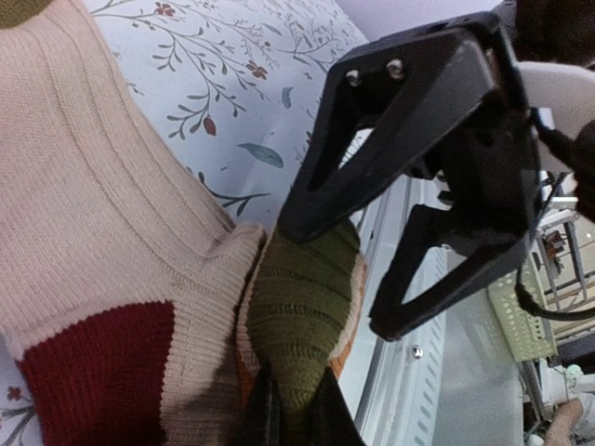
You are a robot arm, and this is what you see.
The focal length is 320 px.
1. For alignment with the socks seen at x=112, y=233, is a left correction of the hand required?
Yes
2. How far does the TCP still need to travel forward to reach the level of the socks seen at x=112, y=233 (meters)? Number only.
0.014
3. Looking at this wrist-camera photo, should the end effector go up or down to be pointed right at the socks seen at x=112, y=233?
up
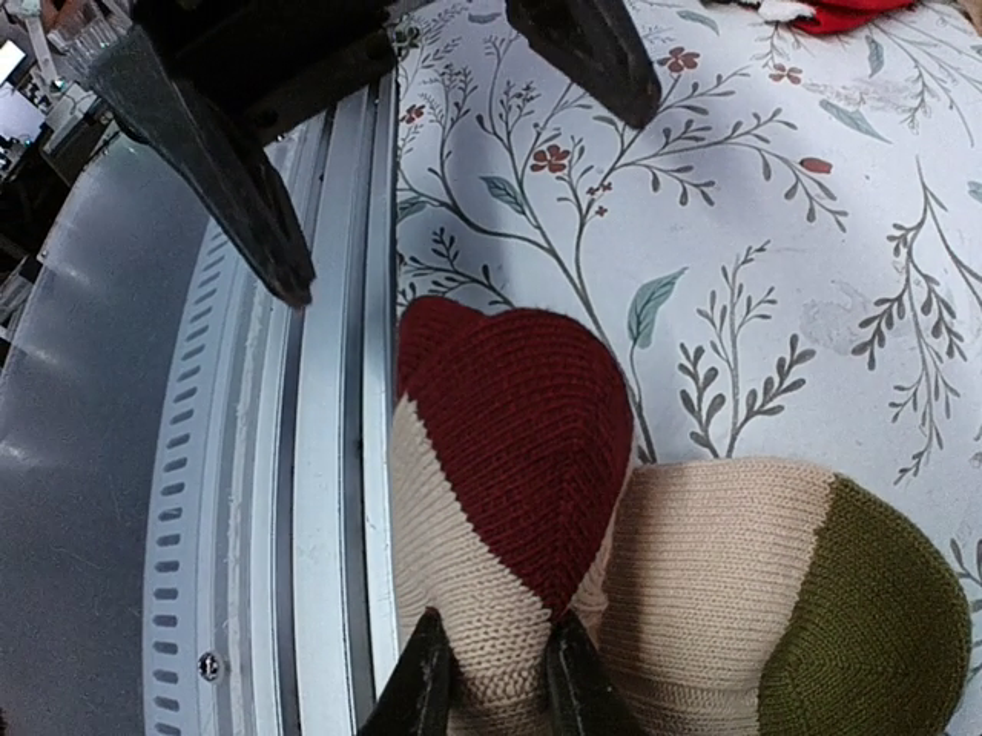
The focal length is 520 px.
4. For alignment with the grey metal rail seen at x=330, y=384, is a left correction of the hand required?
Yes
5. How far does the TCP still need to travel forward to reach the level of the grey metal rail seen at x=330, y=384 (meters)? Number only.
0.096
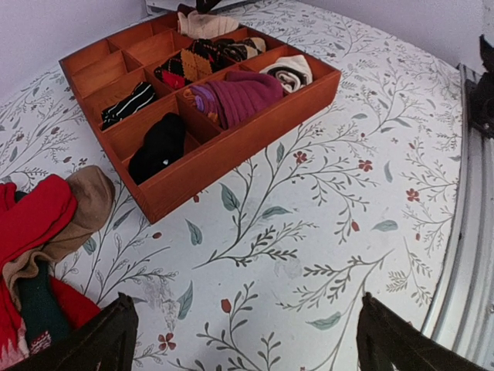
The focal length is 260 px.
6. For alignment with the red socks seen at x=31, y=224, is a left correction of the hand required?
Yes
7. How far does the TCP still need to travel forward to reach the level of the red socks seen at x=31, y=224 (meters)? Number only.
0.087
